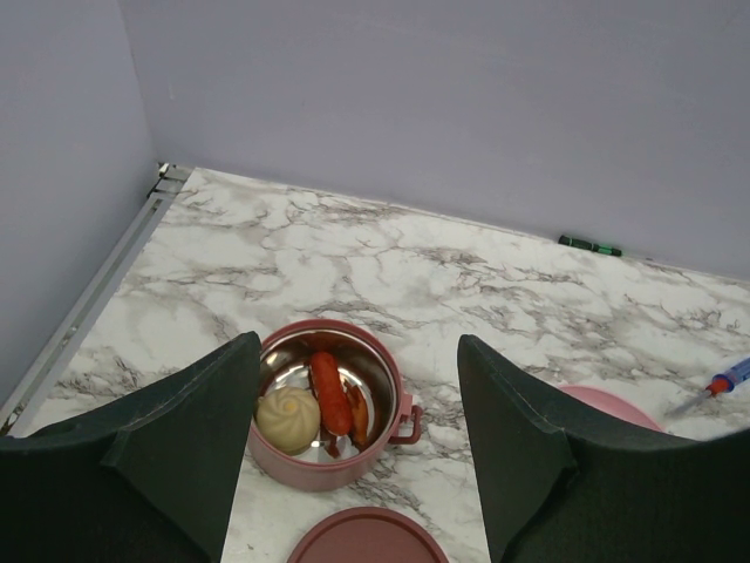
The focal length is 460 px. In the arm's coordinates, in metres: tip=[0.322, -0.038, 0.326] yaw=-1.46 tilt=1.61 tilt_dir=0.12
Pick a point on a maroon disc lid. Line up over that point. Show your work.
Maroon disc lid: at (358, 534)
Spot straight below the gripper: (300, 561)
Offset right in the image ≈ 0.047 m
Offset up in the image ≈ 0.022 m
Image right, in the arm's axes = (cos(yaw), sin(yaw)) = (cos(-1.46), sin(-1.46)) = (0.111, -0.994)
Image up, in the arm's axes = (-sin(yaw), cos(yaw)) = (0.994, 0.111)
Move = offset right × image right + offset up × image up = 0.047 × (0.111, -0.994) + 0.022 × (0.994, 0.111) = (0.027, -0.044) m
Goal = tip + move = (0.322, -0.038) + (0.027, -0.044) = (0.349, -0.082) m
Distance to move = √(0.027² + (-0.044)²) = 0.052 m
Lined up before moving (within 0.02 m)? 0.052 ≥ 0.02, so no
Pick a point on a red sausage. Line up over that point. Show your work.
Red sausage: at (332, 398)
Spot straight below the gripper: (300, 561)
Offset right in the image ≈ 0.013 m
Offset up in the image ≈ 0.130 m
Image right, in the arm's axes = (cos(yaw), sin(yaw)) = (cos(-1.46), sin(-1.46)) = (0.111, -0.994)
Image up, in the arm's axes = (-sin(yaw), cos(yaw)) = (0.994, 0.111)
Move = offset right × image right + offset up × image up = 0.013 × (0.111, -0.994) + 0.130 × (0.994, 0.111) = (0.131, 0.002) m
Goal = tip + move = (0.322, -0.038) + (0.131, 0.002) = (0.453, -0.036) m
Distance to move = √(0.131² + 0.002²) = 0.131 m
Lined up before moving (within 0.02 m)? 0.131 ≥ 0.02, so no
